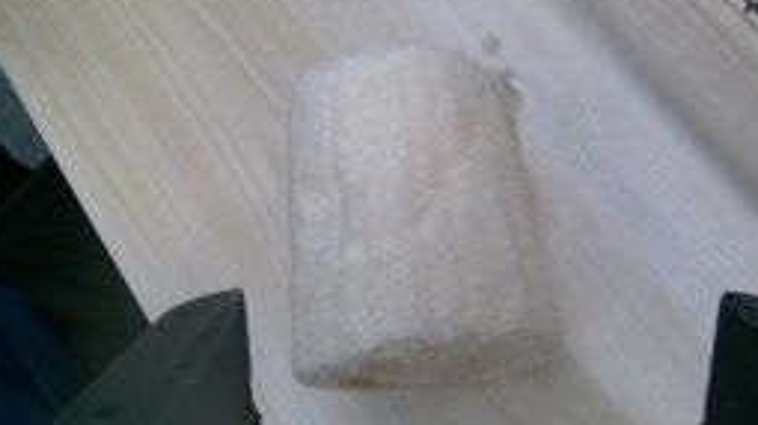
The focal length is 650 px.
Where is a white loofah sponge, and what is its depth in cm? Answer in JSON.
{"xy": [420, 289], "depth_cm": 13.6}
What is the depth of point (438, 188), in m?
0.146
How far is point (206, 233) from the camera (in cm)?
22.7
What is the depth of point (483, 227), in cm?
14.6
